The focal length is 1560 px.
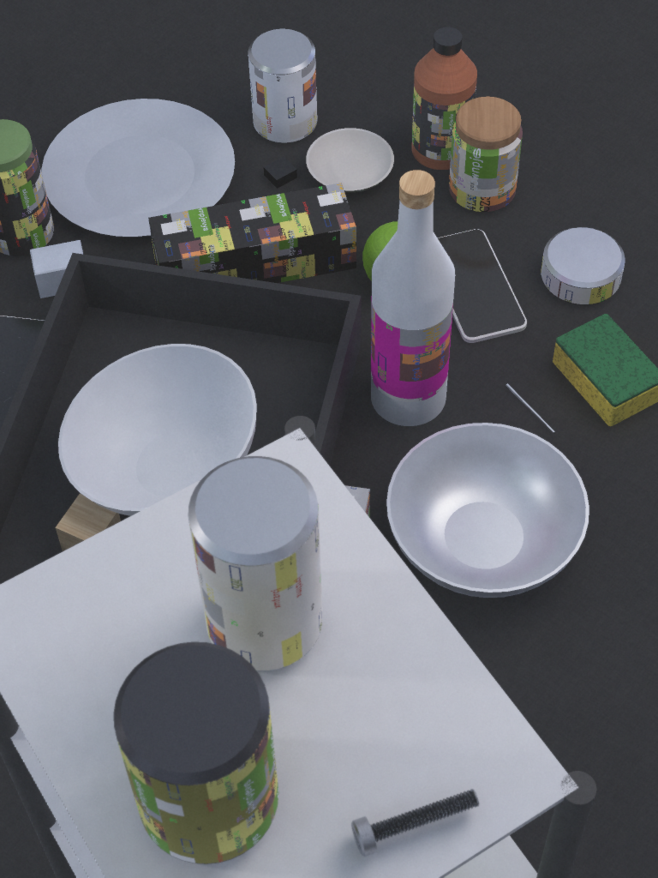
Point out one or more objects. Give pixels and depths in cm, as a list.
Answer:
- block (52,265): 163.2 cm

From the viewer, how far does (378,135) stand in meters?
1.760

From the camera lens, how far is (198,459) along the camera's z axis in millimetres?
1497

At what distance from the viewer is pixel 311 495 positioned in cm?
79.3

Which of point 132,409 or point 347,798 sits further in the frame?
point 132,409

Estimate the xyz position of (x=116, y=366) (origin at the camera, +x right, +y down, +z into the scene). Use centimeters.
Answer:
(-20.5, -7.0, 150.8)

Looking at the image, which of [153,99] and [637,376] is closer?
[637,376]

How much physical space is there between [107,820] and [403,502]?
686mm

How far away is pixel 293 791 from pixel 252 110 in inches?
43.72

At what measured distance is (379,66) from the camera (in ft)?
6.102

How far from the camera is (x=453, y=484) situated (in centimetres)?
149.9

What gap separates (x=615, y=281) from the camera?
1624mm

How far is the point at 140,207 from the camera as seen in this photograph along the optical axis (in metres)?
1.726

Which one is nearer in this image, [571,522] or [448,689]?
[448,689]

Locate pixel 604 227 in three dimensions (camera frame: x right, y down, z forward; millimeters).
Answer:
(300, -230, 1703)

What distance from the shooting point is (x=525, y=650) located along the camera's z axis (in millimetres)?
1407

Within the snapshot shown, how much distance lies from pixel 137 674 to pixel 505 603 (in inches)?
28.88

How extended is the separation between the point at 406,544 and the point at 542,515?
139 mm
